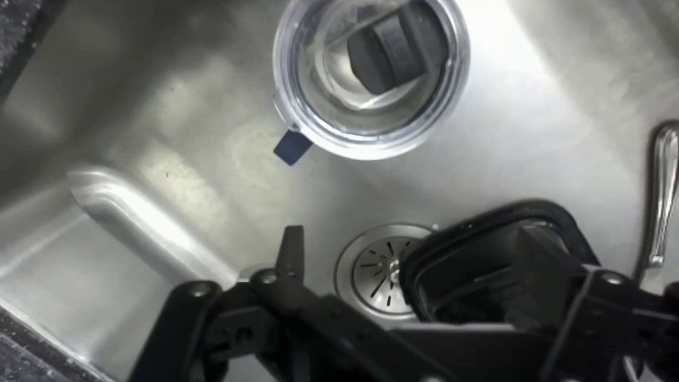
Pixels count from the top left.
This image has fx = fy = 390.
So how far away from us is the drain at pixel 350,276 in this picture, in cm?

35.1 cm

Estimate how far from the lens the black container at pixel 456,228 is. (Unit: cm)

31.9 cm

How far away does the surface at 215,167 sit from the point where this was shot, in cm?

32.1 cm

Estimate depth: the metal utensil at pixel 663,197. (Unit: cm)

28.4 cm

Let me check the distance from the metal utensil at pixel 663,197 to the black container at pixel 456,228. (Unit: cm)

14.7 cm

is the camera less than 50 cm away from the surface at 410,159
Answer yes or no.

yes

